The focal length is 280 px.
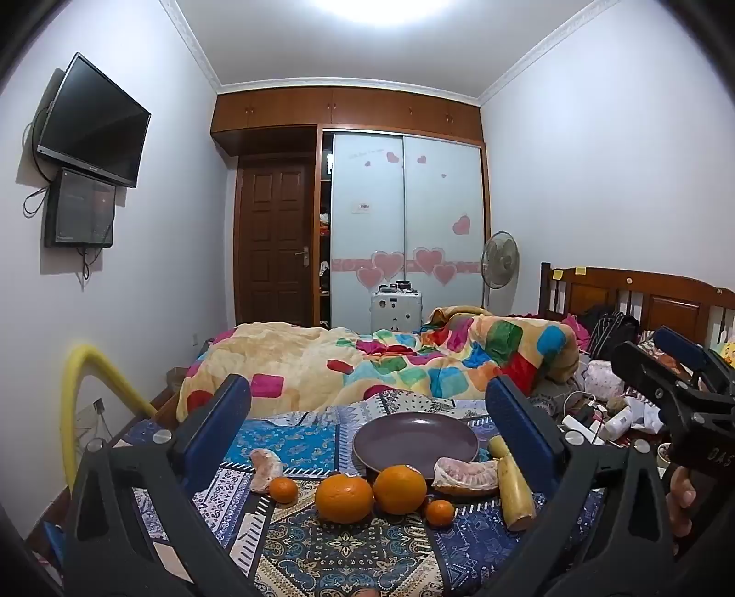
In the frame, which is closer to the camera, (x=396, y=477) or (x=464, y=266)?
(x=396, y=477)

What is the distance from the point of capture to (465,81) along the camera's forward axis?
1.90 metres

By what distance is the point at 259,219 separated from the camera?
2.70 meters

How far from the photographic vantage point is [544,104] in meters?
1.35

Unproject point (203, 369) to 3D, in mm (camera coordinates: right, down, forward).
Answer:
(-497, 223, 729)

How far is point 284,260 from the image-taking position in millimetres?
2771

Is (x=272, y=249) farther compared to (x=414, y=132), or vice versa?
(x=272, y=249)

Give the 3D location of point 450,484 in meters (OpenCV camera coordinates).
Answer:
(0.099, 0.227, 0.275)

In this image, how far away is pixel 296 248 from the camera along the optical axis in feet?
9.10

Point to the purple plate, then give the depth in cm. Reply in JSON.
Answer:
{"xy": [416, 441], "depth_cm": 41.3}

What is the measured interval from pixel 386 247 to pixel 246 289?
4.991 ft

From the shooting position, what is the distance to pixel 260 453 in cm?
35.6

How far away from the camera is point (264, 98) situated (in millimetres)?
1963

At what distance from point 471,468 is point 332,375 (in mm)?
522

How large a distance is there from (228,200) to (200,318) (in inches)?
51.62

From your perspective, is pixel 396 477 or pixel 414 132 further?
pixel 414 132

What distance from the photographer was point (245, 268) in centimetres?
273.2

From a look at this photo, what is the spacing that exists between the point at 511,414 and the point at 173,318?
2.08 m

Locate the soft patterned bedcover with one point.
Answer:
[359,551]
